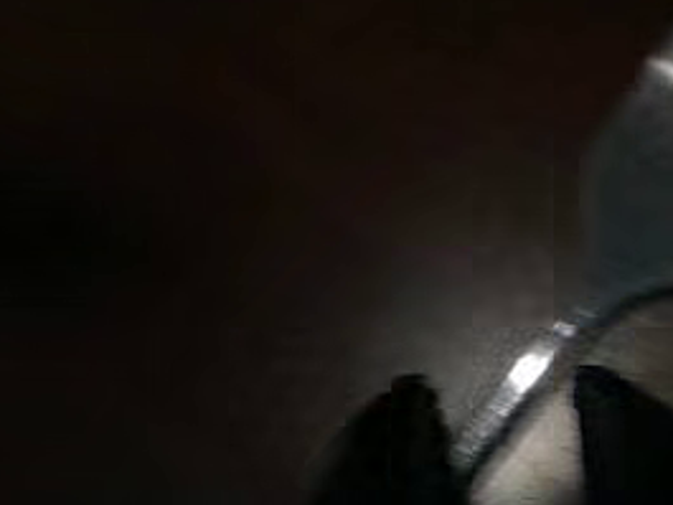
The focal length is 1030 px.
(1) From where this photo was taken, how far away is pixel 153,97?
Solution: Close to 12.9 centimeters.
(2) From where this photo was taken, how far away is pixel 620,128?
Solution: Close to 11.6 centimeters.
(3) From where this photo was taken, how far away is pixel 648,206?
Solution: Close to 11.3 centimeters.
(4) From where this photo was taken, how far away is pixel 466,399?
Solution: Close to 11.3 centimeters.
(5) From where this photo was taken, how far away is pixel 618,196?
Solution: Close to 11.4 centimeters.
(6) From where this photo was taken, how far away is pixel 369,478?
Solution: Close to 9.3 centimeters.
